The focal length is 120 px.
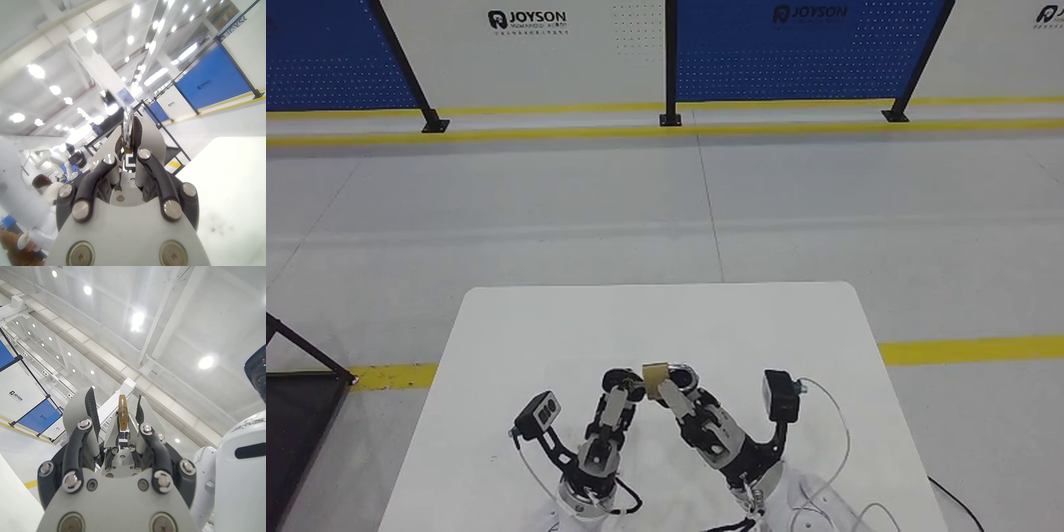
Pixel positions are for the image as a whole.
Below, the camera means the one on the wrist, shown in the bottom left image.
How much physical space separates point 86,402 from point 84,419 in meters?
0.018

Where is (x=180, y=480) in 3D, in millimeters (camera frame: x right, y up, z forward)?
(28, -48, 71)

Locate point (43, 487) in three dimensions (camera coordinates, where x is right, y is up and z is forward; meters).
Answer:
(-0.051, -0.051, 0.061)

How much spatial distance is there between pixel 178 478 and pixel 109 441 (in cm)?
9.4

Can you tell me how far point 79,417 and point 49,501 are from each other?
0.185 feet

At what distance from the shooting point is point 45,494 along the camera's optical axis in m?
0.059

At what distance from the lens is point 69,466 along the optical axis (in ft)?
0.214

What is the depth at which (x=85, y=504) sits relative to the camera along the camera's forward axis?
5.2 cm

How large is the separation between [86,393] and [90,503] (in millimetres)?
83

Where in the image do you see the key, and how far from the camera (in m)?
[122,413], 0.157 m

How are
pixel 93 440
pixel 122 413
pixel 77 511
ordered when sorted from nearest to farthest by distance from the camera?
pixel 77 511 < pixel 93 440 < pixel 122 413

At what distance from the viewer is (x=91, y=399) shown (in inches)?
4.51

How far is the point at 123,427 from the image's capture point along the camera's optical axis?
6.13 inches

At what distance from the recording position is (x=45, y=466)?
0.228 ft

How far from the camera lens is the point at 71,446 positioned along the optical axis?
0.075m

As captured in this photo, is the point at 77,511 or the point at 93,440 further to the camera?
the point at 93,440

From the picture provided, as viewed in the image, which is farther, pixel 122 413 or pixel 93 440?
pixel 122 413

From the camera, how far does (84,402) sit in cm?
10.2
